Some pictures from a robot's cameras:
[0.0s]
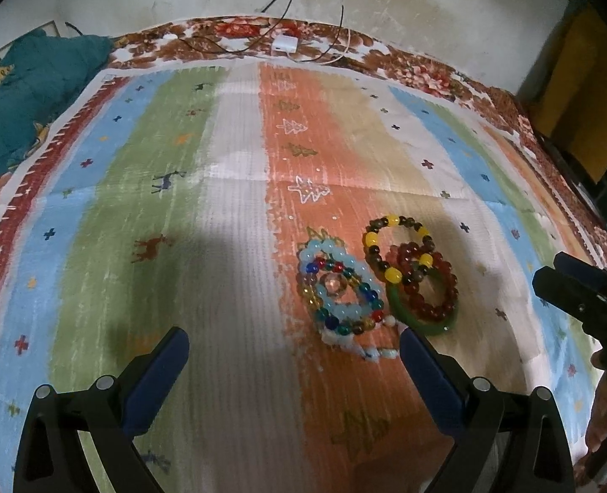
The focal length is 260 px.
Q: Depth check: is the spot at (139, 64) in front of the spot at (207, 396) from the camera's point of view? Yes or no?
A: No
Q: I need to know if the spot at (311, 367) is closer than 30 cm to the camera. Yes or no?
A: Yes
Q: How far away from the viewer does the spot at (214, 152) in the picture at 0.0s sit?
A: 26.1 cm
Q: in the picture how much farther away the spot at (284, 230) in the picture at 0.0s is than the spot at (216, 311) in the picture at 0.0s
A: 5.3 cm
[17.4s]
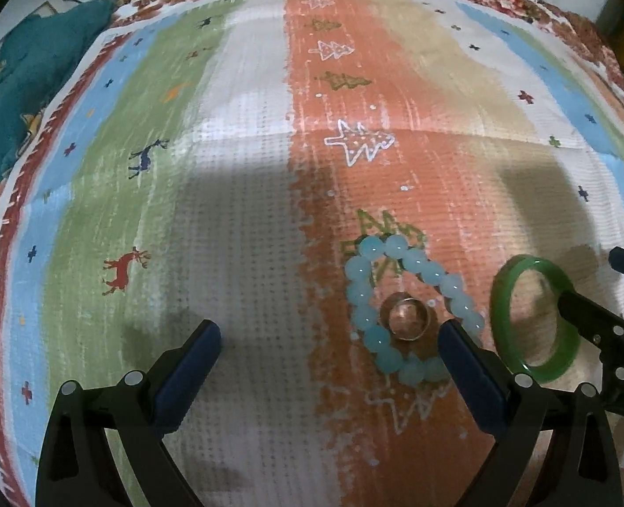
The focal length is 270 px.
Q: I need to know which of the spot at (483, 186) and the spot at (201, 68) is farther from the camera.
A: The spot at (201, 68)
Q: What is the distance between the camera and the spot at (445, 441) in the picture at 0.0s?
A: 13.3 cm
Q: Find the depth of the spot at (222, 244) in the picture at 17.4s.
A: 12.8 cm
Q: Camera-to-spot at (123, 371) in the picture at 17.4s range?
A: 10.3 cm
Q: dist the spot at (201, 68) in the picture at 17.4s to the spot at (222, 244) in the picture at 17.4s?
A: 18.7 cm
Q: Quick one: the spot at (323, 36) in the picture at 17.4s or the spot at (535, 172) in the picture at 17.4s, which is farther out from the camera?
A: The spot at (323, 36) in the picture at 17.4s
